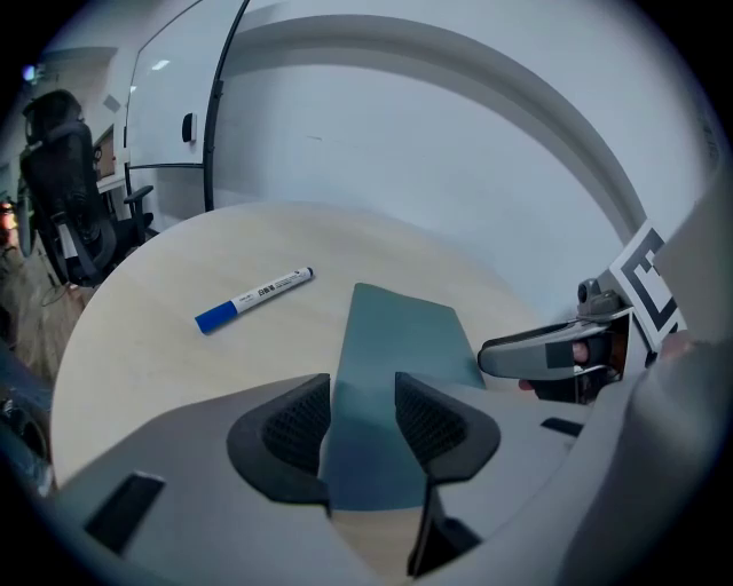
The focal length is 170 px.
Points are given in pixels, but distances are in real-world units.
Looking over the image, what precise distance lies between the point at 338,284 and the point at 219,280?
15.8 cm

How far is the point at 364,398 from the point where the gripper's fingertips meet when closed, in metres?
0.04

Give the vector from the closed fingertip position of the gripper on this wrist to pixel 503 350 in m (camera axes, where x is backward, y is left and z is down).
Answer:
(-0.003, -0.102, -0.006)

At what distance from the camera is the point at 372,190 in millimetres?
687

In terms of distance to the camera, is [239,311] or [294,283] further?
[294,283]

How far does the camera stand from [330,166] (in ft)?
2.18

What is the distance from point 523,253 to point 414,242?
632mm

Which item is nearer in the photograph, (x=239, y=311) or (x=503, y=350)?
(x=503, y=350)

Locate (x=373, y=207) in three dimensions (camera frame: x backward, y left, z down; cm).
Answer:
(-72.6, -3.5, -37.3)

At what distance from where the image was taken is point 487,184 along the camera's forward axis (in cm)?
55.7

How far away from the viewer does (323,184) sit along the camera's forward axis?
2.342 feet

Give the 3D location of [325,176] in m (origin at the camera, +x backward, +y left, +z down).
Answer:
(-0.692, 0.182, -0.521)

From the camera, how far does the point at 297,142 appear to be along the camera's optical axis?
62.4 centimetres

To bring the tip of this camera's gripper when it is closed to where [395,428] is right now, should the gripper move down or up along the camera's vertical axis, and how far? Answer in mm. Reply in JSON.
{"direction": "down", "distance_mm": 62}

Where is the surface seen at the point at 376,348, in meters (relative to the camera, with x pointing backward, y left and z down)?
(-0.169, -0.010, 0.058)

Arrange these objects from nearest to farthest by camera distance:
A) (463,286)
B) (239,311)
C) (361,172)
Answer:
(239,311) < (463,286) < (361,172)

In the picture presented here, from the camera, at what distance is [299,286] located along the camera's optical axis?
0.21 metres

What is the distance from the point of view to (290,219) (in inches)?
15.30

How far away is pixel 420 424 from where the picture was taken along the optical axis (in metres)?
0.08

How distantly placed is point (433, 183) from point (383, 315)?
67.2cm

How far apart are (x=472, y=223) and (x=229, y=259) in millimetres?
836

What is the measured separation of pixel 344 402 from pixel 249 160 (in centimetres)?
115.7

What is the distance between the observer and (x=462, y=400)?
67 millimetres

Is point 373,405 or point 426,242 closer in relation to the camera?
point 373,405

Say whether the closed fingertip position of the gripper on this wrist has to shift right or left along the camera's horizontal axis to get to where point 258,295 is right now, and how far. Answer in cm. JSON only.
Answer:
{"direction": "left", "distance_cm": 12.4}

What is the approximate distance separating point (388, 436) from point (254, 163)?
3.822 feet

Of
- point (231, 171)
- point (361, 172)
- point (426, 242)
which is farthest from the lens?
point (231, 171)
